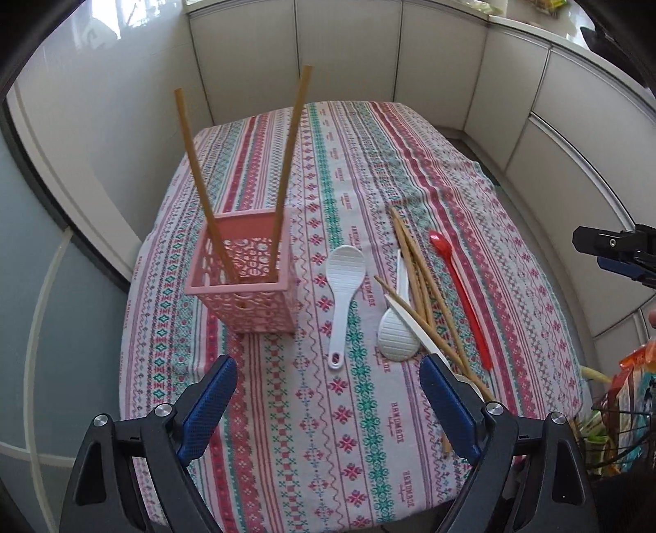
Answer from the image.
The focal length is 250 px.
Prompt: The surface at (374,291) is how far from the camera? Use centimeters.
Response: 27.4 cm

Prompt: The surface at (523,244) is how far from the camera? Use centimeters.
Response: 30.7 cm

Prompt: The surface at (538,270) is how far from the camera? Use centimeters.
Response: 28.4 cm

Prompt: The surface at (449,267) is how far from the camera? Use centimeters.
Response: 28.7 cm

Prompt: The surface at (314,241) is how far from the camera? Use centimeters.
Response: 30.6 cm

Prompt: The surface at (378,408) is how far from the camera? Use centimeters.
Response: 21.4 cm

